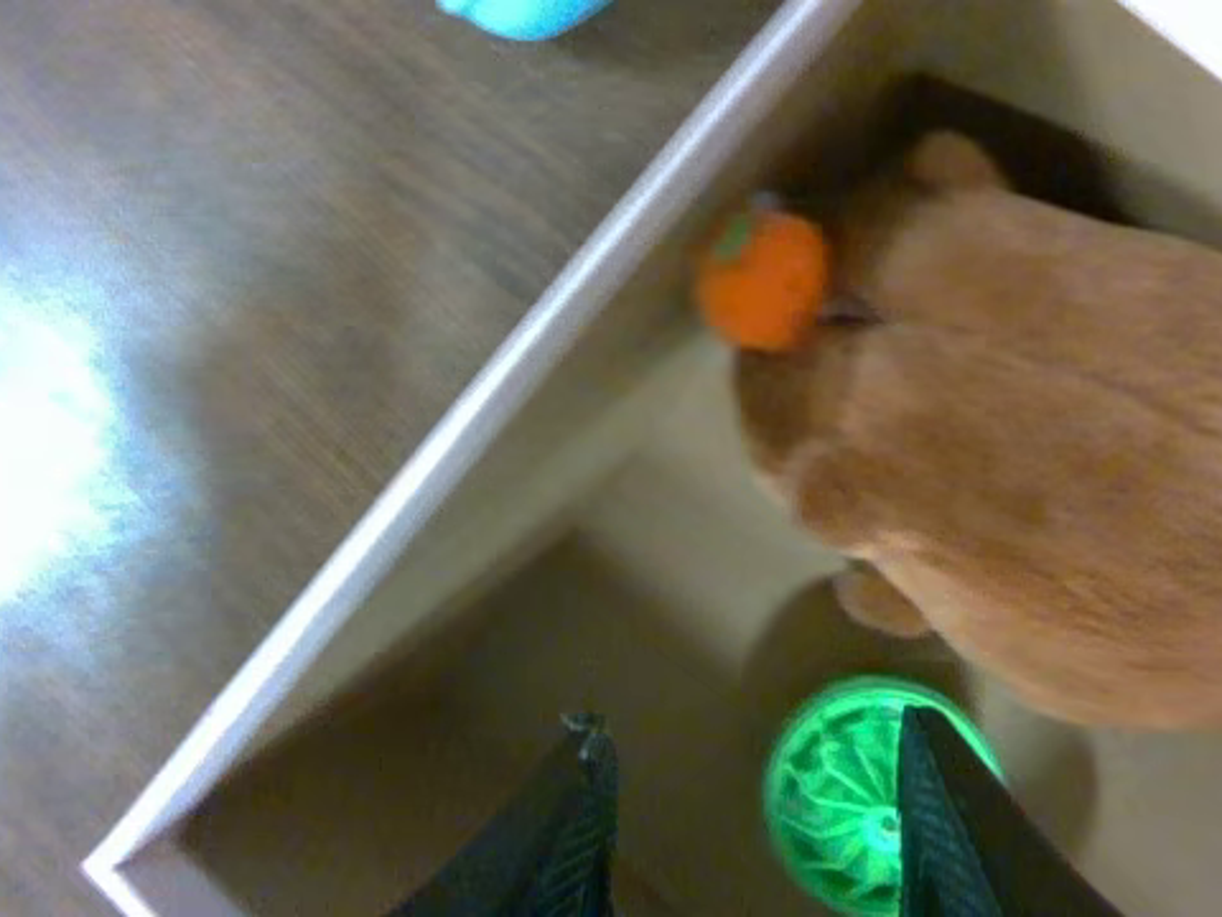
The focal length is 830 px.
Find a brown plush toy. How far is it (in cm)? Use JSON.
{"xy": [1088, 447], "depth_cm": 10.4}
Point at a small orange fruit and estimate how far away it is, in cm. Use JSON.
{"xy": [767, 266], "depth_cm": 12.2}
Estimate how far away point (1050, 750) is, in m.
0.19
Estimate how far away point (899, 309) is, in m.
0.12
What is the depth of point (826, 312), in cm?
12.4
